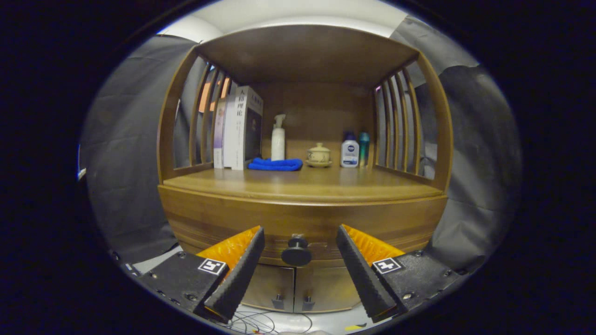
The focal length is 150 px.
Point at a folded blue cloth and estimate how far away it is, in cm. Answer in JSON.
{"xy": [275, 163], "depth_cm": 39.1}
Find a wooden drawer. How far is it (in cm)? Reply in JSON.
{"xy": [302, 223], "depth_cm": 18.8}
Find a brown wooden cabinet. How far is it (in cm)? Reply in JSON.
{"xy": [195, 218], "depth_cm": 19.5}
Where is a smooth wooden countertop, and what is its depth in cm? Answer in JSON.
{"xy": [302, 186], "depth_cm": 24.7}
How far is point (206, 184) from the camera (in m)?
0.221
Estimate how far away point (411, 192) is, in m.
0.198
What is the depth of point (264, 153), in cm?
54.4
